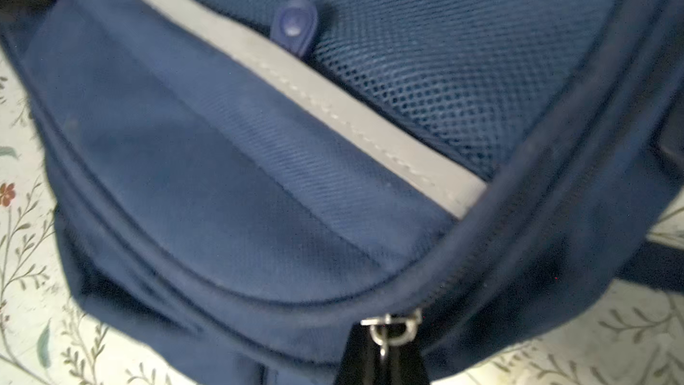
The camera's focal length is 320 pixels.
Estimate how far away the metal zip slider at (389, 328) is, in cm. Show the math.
True span ≈ 1.5 cm
Endpoints: (372, 339), (421, 310)
Span in pixels = √((421 - 372)² + (339 - 310)²) = 57 px
Depth = focal length × true span / span in pixels = 320 × 1.5 / 57 = 8.4 cm
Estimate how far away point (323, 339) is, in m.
0.093
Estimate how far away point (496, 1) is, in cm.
8.0
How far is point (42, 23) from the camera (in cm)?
12.7
